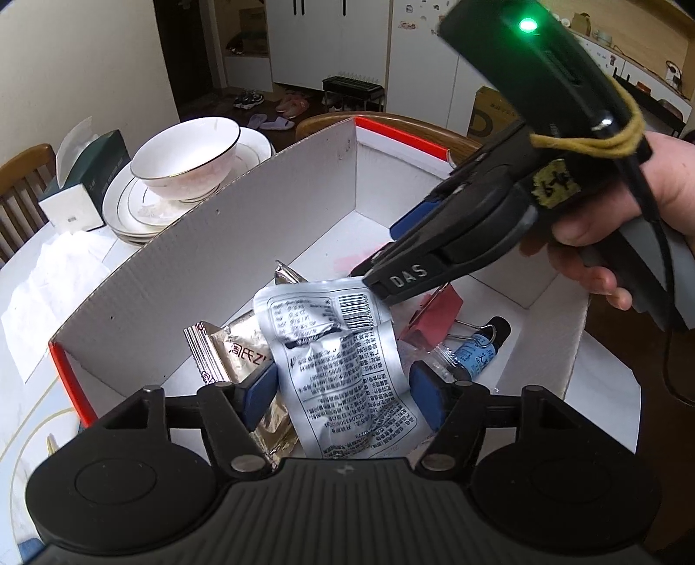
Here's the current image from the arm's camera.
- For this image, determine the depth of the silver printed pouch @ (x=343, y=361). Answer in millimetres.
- Roughly 141 millimetres.
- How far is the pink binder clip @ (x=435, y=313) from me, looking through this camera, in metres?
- Roughly 0.23 metres.
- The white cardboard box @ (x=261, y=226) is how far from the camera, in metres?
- Roughly 0.23 metres.
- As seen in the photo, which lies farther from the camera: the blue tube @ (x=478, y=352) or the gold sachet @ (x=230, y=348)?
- The blue tube.
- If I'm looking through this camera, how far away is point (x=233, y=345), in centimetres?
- Roughly 16 centimetres.
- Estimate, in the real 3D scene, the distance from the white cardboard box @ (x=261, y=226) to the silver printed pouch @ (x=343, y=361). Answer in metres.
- Roughly 0.14 metres.
